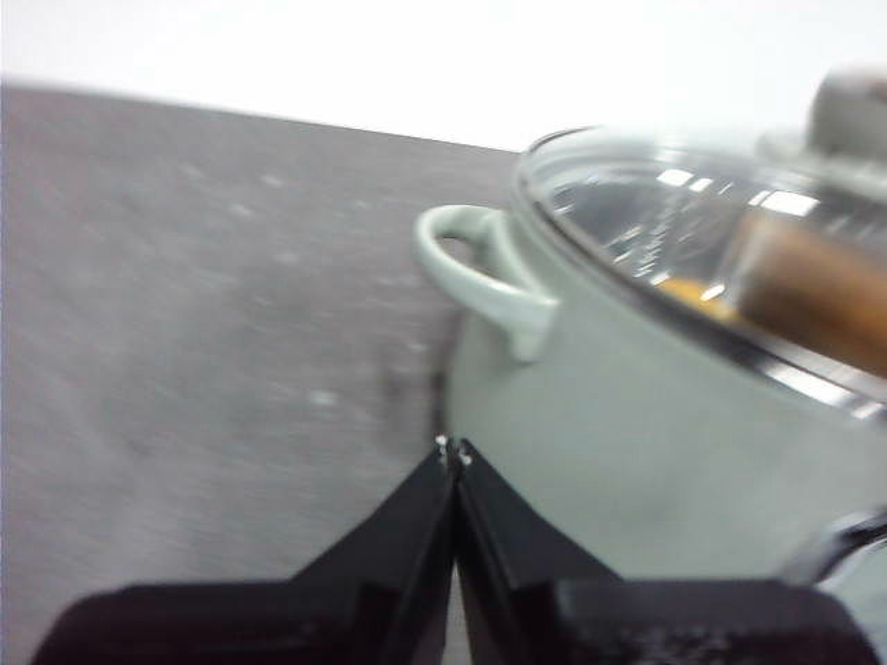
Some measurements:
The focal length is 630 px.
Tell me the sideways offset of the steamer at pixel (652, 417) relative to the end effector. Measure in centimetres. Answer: About 5.7cm right, I think.
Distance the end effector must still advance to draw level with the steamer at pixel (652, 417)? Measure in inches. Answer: Close to 1.8in.
